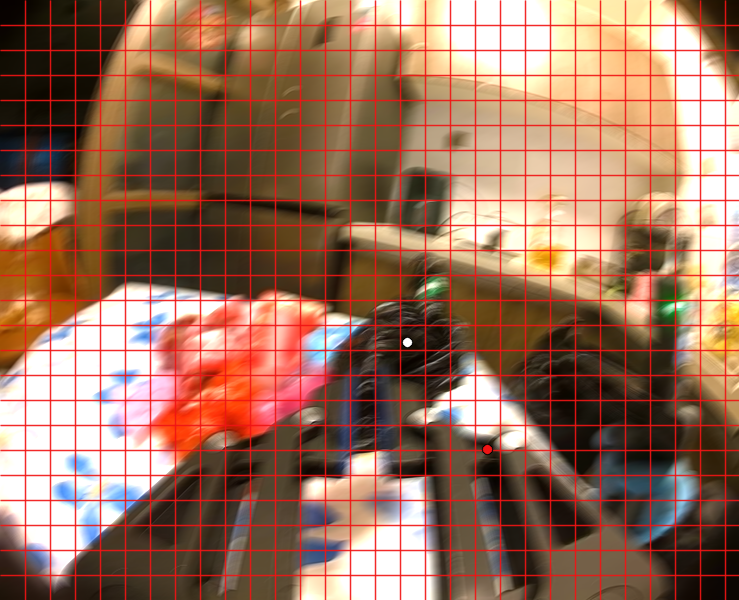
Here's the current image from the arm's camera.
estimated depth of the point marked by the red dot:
68 millimetres
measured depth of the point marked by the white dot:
127 millimetres
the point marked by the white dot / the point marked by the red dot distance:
66 millimetres
